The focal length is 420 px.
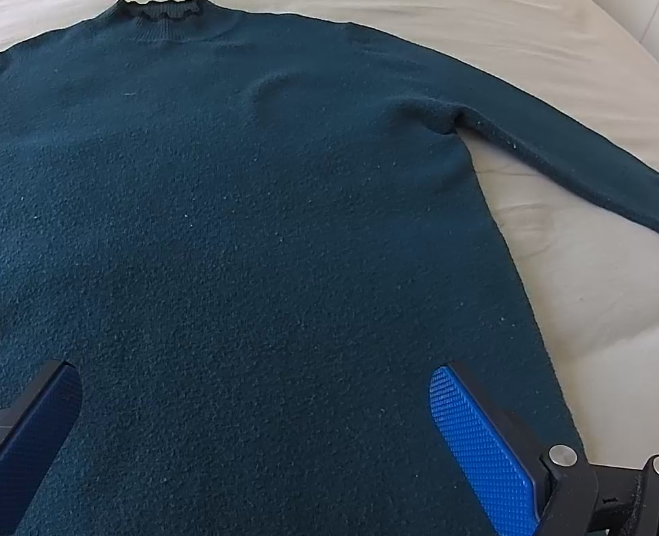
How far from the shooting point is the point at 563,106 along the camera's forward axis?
391 millimetres

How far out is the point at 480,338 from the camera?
0.697ft

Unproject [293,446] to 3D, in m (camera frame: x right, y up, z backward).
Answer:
(-0.013, -0.077, -0.171)

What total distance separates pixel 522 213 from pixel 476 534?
20.9 centimetres

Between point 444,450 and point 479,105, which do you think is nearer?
point 444,450

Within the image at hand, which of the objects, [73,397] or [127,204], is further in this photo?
[127,204]

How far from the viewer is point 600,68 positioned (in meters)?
0.494

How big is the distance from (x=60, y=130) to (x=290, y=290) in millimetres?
200

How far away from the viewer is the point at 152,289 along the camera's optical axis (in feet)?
0.646

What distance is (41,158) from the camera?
228mm

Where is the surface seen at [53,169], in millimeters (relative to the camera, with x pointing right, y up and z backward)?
(-175, 62, -224)

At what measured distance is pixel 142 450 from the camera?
0.157 metres

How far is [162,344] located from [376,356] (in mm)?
101

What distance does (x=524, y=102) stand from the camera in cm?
35.1

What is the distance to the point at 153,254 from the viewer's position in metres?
0.207

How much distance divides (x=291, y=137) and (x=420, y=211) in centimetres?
9.6

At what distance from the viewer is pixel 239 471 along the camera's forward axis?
161mm

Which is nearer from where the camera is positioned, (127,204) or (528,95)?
(127,204)

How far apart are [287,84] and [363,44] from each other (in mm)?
115

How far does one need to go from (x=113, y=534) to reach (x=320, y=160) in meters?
0.236

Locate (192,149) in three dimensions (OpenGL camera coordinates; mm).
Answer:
(-85, 75, -251)

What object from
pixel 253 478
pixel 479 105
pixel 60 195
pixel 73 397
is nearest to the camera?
pixel 73 397

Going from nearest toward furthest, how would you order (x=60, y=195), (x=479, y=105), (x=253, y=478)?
(x=253, y=478) → (x=60, y=195) → (x=479, y=105)
